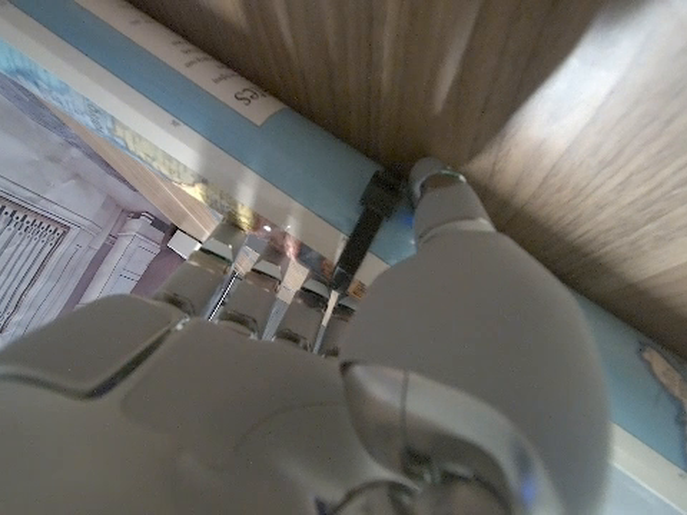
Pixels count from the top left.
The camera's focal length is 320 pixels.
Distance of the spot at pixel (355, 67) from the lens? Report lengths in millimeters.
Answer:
109 mm
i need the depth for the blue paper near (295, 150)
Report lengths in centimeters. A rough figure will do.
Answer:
12 cm
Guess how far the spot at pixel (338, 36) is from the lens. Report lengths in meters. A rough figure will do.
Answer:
0.10 m
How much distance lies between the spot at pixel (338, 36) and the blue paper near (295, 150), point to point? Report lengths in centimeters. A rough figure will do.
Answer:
4 cm
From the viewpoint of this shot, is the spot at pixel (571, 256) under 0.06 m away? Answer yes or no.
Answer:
no
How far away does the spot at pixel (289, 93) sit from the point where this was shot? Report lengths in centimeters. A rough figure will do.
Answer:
14 cm
